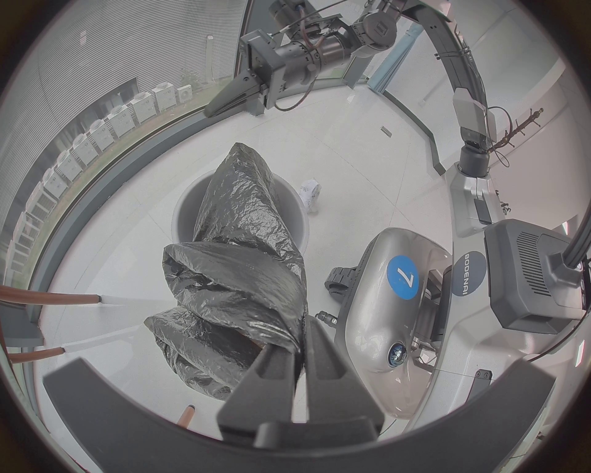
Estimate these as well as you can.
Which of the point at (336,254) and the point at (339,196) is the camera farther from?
the point at (339,196)
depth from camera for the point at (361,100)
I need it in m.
1.243 metres
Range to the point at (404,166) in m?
0.992 metres
